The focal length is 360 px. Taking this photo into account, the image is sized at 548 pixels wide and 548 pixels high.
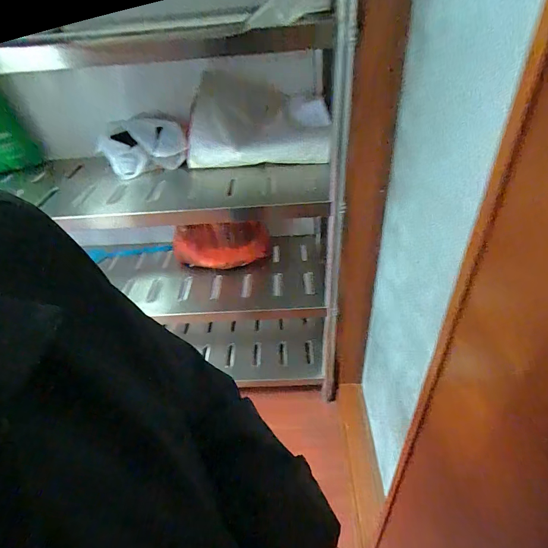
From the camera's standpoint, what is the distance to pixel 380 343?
1064 millimetres

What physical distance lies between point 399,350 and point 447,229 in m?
0.385

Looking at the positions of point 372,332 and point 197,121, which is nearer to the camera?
point 197,121

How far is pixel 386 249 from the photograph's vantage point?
3.028 ft

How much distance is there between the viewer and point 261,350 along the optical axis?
5.178 ft

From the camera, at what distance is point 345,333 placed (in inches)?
56.21

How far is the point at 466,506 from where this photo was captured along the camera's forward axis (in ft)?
2.954

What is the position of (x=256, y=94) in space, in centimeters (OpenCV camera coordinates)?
(-3.8, -39.1, 77.9)

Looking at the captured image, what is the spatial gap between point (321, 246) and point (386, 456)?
693mm

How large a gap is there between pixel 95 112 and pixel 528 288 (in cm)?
103.5

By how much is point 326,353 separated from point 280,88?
1.062 m

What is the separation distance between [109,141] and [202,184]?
0.256 m

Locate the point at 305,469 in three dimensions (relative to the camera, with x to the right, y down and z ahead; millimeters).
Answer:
(33, 208, 383)

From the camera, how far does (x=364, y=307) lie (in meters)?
1.334

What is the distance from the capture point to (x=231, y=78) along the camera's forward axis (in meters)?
0.788

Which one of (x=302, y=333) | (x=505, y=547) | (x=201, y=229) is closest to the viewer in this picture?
(x=505, y=547)

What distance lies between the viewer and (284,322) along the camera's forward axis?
1.587 metres

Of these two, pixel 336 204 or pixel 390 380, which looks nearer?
pixel 336 204

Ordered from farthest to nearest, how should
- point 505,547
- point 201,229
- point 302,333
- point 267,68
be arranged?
point 302,333
point 201,229
point 505,547
point 267,68

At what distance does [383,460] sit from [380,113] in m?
0.952

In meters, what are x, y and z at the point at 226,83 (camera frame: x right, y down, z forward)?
(-0.109, -0.438, 0.824)

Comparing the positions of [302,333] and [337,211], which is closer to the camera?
[337,211]

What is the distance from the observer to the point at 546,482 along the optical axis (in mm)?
813
